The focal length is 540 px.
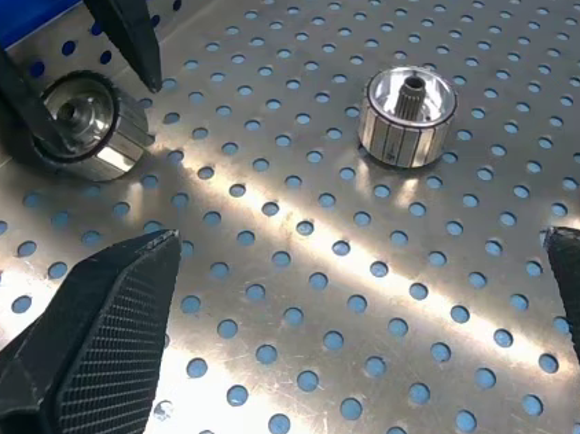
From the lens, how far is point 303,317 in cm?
19.0

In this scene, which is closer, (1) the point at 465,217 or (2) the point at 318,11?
(1) the point at 465,217

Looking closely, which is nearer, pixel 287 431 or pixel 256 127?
pixel 287 431

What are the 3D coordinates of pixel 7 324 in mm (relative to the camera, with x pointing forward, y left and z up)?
(182, 93, -35)

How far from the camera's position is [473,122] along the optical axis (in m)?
0.243

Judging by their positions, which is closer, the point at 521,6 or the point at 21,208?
the point at 21,208

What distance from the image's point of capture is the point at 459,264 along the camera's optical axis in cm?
20.3

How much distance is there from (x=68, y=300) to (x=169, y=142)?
164 millimetres

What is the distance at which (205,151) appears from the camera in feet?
0.746

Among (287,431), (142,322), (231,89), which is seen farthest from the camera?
(231,89)

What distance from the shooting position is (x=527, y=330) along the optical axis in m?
0.189

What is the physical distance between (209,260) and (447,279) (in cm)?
8.7

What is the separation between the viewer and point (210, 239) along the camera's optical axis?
0.205m

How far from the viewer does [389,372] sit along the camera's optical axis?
180 millimetres

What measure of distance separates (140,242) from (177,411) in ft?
0.315

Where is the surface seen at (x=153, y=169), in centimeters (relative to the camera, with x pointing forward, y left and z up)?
(22.0, 5.5, 1.9)

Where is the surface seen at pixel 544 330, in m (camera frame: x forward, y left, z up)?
(0.190, -0.089, -0.039)

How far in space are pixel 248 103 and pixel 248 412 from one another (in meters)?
0.133

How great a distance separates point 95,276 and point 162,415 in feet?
0.353

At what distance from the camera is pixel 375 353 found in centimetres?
18.4

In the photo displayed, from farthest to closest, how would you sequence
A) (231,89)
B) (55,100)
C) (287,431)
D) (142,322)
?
(231,89)
(55,100)
(287,431)
(142,322)

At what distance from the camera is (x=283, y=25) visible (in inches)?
10.83

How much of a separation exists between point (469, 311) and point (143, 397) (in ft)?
0.455
